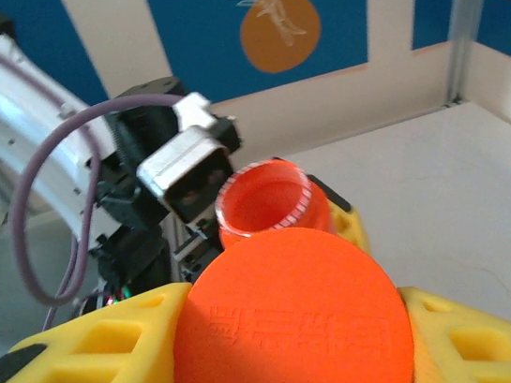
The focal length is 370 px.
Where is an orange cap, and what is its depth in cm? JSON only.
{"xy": [293, 315], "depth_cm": 7.5}
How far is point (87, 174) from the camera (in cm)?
32.2
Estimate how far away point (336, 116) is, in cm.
87.8
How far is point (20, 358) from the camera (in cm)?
6.0
